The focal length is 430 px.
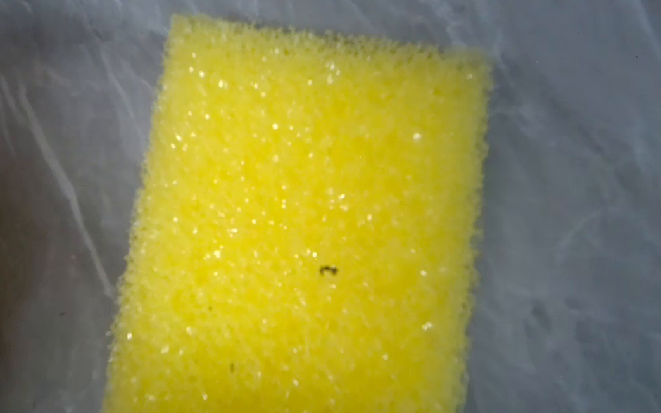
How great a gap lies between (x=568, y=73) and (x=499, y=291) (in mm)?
55

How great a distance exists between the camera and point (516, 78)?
4.60 inches

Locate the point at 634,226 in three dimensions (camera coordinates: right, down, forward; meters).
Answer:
(0.071, 0.005, 0.114)

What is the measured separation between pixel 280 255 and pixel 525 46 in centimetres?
8.3

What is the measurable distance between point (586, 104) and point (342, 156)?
0.069 m

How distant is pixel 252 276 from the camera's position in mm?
82

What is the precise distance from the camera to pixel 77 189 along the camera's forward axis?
102mm

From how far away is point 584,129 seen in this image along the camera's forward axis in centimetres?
11.7

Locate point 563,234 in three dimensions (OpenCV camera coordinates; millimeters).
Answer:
(55, 7, 112)

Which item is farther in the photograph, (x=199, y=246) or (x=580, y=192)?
(x=580, y=192)

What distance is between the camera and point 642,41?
0.121 m

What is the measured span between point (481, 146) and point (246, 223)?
64 mm

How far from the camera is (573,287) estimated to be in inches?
4.35

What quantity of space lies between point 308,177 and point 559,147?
67mm

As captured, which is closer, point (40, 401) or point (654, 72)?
point (40, 401)

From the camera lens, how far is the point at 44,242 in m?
0.099

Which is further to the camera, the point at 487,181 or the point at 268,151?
the point at 487,181

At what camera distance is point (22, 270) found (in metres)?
0.098

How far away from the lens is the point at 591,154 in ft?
0.380

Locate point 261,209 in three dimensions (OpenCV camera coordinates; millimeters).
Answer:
(-14, 1, 84)

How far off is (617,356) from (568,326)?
1.2 cm
